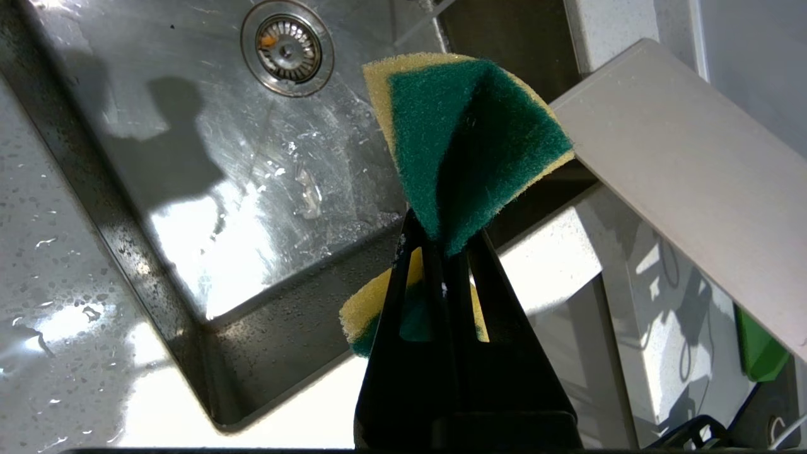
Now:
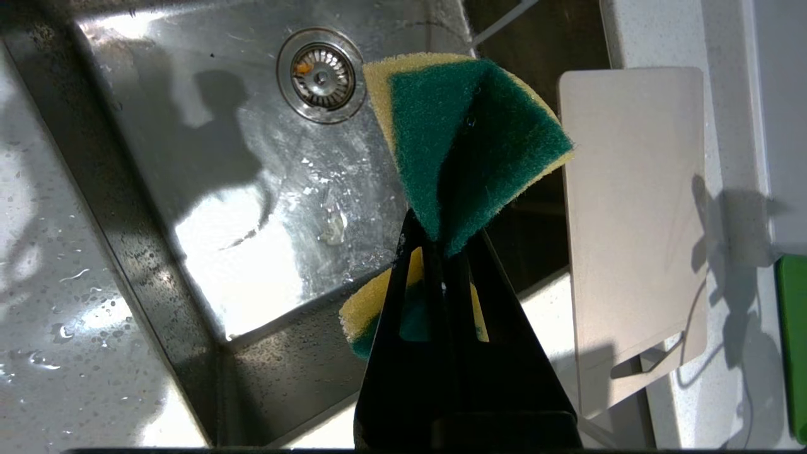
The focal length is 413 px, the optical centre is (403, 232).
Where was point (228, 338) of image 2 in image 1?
[209, 317]
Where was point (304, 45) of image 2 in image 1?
[268, 16]
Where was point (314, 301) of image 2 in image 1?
[293, 276]
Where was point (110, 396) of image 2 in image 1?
[98, 362]
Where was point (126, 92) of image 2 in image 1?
[81, 65]
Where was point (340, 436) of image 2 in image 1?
[334, 391]
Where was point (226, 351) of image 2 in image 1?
[208, 330]
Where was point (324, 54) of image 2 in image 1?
[288, 26]
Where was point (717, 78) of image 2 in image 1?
[667, 40]
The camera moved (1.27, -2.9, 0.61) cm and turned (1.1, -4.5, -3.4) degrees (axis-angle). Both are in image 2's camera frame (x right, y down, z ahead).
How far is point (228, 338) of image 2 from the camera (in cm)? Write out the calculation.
Same point in image 1: (209, 317)
Lens distortion: small
Corrected for the turn = (209, 317) rotated by (-1.1, 4.5, 3.4) degrees = (242, 312)
Shift in y = 312 - 338 = -26 px
Pixels from centre = 312 - 232 = 80 px
Depth = (focal length * move down - pixels from centre * move ahead) / shift = (413 * (-2.9) - 80 * 0.61) / (-26) = (-1197.7 - 48.8) / (-26) = -1246.5 / (-26) = 47.9 cm
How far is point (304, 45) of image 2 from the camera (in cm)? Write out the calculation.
Same point in image 1: (268, 16)
Lens distortion: small
Corrected for the turn = (268, 16) rotated by (-1.1, 4.5, 3.4) degrees = (316, 24)
Shift in y = 24 - 45 = -21 px
Pixels from centre = 24 - 232 = -208 px
Depth = (focal length * move down - pixels from centre * move ahead) / shift = (413 * (-2.9) - (-208) * 0.61) / (-21) = (-1197.7 - (-126.88)) / (-21) = -1070.82 / (-21) = 51.0 cm
